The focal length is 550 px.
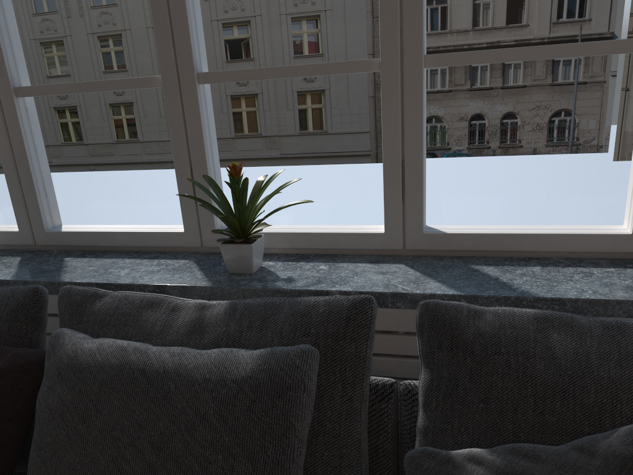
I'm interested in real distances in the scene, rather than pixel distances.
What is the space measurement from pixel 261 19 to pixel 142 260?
58.3 meters

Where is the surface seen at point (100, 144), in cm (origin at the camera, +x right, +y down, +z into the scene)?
(-2338, -999, 6036)

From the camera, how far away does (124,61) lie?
192ft

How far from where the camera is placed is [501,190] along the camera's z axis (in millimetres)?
45809

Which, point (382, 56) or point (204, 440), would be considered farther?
point (382, 56)

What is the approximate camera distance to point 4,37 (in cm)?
1722

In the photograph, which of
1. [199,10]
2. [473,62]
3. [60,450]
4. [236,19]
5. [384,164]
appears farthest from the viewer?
[236,19]

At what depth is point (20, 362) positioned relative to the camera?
1.28 m

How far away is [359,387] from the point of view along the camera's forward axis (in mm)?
1172

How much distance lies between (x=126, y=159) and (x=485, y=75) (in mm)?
37871

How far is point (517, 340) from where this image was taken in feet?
3.51

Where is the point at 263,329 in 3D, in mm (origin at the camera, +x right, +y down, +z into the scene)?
(-119, 207, 1224)

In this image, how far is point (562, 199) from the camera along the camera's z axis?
42280 millimetres

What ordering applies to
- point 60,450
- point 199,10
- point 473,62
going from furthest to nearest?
1. point 199,10
2. point 473,62
3. point 60,450

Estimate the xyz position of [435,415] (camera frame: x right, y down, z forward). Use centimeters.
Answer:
(24, 36, 110)

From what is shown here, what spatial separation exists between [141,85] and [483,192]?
46800mm

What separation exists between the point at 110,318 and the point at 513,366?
926 millimetres

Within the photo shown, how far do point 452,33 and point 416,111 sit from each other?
5530 cm

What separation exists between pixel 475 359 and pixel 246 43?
5952cm

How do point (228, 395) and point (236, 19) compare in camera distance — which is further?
point (236, 19)

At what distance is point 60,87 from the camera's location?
1.87m

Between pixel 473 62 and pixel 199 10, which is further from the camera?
pixel 199 10

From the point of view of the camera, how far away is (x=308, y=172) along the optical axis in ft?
184
